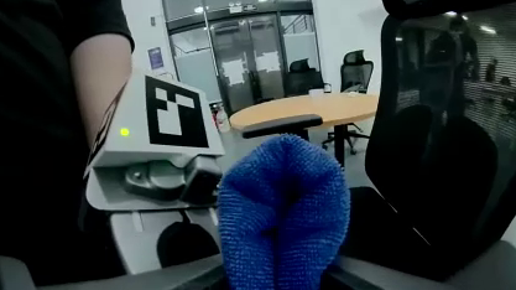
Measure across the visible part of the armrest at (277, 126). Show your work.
True size ≈ 23.2 cm
Opposite edges: (243, 132), (321, 119)
Size in the image = √((321 − 243)² + (132 − 119)²) = 79 px
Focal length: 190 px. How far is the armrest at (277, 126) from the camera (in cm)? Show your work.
Depth = focal length × true size ÷ size in the image = 190 × 23.2 ÷ 79 = 55.8 cm
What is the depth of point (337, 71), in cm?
440.1
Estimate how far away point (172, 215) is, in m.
0.122
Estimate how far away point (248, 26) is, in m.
3.838
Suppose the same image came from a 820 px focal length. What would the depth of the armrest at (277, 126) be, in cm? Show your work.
Depth = focal length × true size ÷ size in the image = 820 × 23.2 ÷ 79 = 240.8 cm
